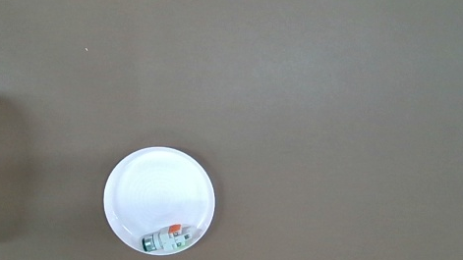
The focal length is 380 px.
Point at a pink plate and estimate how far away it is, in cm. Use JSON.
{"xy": [152, 186], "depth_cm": 63.9}
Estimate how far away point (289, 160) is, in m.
0.63
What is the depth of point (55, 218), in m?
0.65
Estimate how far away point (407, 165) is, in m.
0.63
